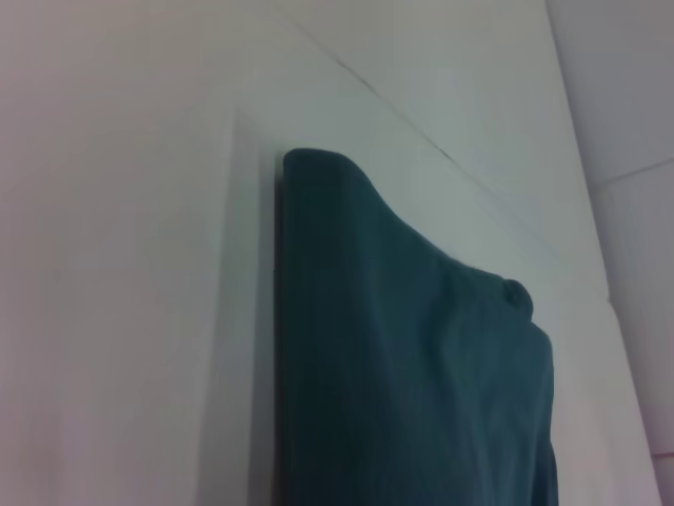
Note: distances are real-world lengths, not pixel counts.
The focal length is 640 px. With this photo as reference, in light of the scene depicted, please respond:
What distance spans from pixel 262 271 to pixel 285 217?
3.2 cm

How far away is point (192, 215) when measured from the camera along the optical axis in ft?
0.85

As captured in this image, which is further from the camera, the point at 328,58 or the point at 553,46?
the point at 553,46

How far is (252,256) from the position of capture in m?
0.28

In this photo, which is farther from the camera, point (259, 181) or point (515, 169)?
point (515, 169)

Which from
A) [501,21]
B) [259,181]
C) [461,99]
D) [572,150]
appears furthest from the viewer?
[572,150]

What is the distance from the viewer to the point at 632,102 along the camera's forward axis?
3.055 feet

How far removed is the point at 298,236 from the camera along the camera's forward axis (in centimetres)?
29.7

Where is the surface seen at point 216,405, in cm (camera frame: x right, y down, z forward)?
(-4.3, 5.6, 24.2)

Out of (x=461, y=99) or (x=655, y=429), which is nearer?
(x=461, y=99)

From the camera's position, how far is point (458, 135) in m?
0.55

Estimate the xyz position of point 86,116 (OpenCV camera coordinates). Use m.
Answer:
(-0.087, -0.051, 0.232)

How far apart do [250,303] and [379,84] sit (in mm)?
233

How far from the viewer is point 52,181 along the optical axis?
0.21m

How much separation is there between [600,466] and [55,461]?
546 mm

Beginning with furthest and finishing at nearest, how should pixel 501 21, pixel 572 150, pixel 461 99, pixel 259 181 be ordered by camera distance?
1. pixel 572 150
2. pixel 501 21
3. pixel 461 99
4. pixel 259 181

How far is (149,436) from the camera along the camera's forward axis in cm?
21.5

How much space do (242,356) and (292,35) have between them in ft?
0.66

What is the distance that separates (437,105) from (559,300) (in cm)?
25.1

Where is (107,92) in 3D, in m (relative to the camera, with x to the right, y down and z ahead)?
(-0.083, -0.062, 0.243)

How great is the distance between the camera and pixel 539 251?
643 mm

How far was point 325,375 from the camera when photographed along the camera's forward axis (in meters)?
0.27

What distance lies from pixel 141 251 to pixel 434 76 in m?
0.38
